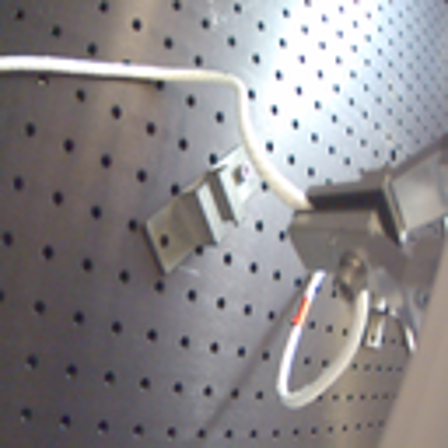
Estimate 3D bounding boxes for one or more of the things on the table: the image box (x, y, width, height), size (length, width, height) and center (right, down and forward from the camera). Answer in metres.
- metal bracket: [147, 147, 112, 126]; [0.091, 0.031, 0.029]; [-0.007, -0.011, 0.247] m

